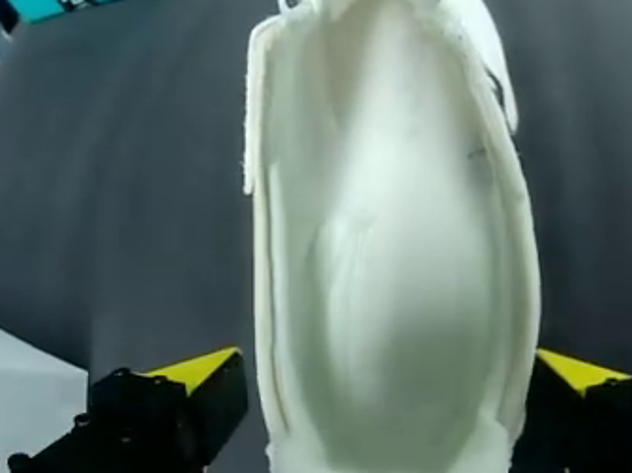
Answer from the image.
Farther one, the spot at 212,442 or the spot at 572,432?

spot at 212,442

The spot at 141,134 is how far from the camera (centimeters)? Number only.

23.9

Where along the depth axis is the spot at 252,224, counting from the camera (centimeters)? Number only.

20.3

How far is the spot at 235,4 from where the picture was taken (centimeters)? Number only.

26.2

Give the depth of the spot at 66,299 relative to the camera. (Unit: centimeters) Number only.

21.6

Estimate the distance from the camera to the spot at 194,119. (Unit: centimeters) Number only.

23.2

Measure the straight-line distance from the spot at 194,119 to the spot at 235,4. (Unit: centimeters) Number only.

10.7

